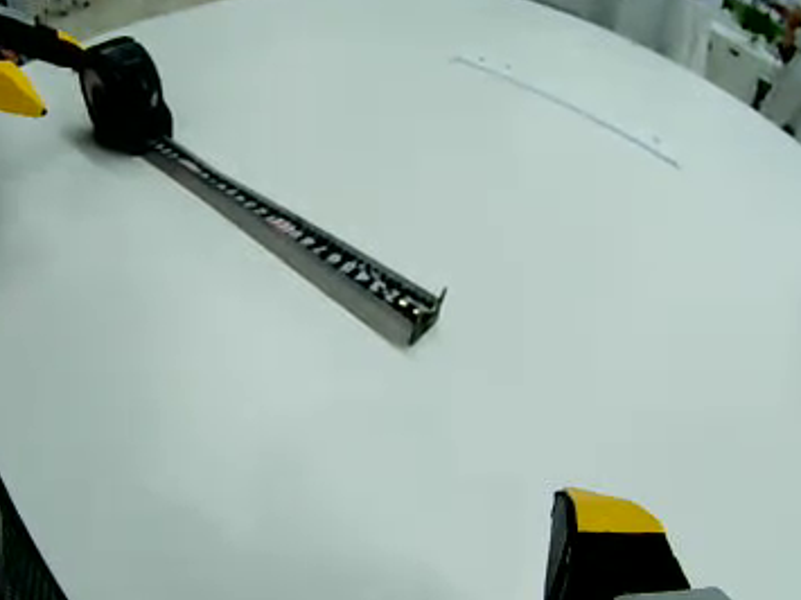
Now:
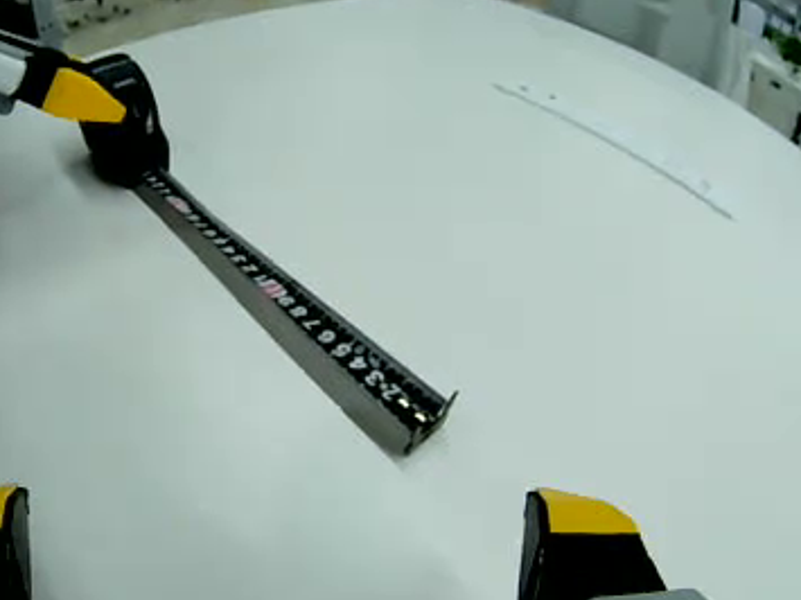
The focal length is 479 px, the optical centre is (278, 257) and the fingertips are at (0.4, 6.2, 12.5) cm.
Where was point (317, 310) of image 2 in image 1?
[322, 238]
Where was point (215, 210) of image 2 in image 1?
[221, 168]
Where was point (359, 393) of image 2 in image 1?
[366, 299]
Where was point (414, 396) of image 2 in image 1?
[411, 297]
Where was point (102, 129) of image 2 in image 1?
[108, 104]
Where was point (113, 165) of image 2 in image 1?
[120, 136]
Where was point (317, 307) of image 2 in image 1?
[322, 237]
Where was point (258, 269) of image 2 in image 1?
[267, 211]
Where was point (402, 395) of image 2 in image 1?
[402, 297]
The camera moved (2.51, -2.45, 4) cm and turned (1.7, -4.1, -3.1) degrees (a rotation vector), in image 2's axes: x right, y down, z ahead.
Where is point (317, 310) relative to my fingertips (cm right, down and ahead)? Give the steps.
Same point in image 1: (322, 238)
Lens distortion: small
Corrected for the turn = (322, 238) rotated by (-1.7, 4.1, 3.1) degrees = (357, 255)
Disparity in y = 255 − 310 = -55 px
Pixels from centre = 255 − 257 = -2 px
Depth = (focal length × move down − pixels from centre × move ahead) ÷ disparity = (479 × (-2.45) − (-2) × 4) ÷ (-55) = (-1173.55 − (-8)) ÷ (-55) = -1165.55 ÷ (-55) = 21.2 cm
Right of the camera = (x − centre x) × depth ÷ focal length = (317 − 278) × 21.2 ÷ 479 = 1.7 cm
Down from the camera = (y − centre y) × depth ÷ focal length = (310 − 257) × 21.2 ÷ 479 = 2.3 cm
From the fingertips = (right, down, depth) − fingertips = (1.7, 2.3, 21.2) − (0.4, 6.2, 12.5) = (1.3, -3.9, 8.7) cm
Would the fingertips close on that exact spot? no
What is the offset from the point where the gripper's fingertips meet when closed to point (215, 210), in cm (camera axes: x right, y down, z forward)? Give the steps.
Same point in image 1: (221, 168)
Lens distortion: small
Corrected for the turn = (221, 168) rotated by (-1.7, 4.1, 3.1) degrees = (260, 181)
Disparity in x = 260 − 215 = 45 px
Pixels from centre = 260 − 278 = -18 px
Depth = (focal length × move right − pixels from centre × move ahead) ÷ disparity = (479 × 2.51 − (-18) × 4) ÷ 45 = (1202.29 − (-72)) ÷ 45 = 1274.29 ÷ 45 = 28.3 cm
Right of the camera = (x − centre x) × depth ÷ focal length = (215 − 278) × 28.3 ÷ 479 = -3.7 cm
Down from the camera = (y − centre y) × depth ÷ focal length = (210 − 257) × 28.3 ÷ 479 = -2.8 cm
From the fingertips = (right, down, depth) − fingertips = (-3.7, -2.8, 28.3) − (0.4, 6.2, 12.5) = (-4.1, -9.0, 15.8) cm
Would the fingertips close on that exact spot? no
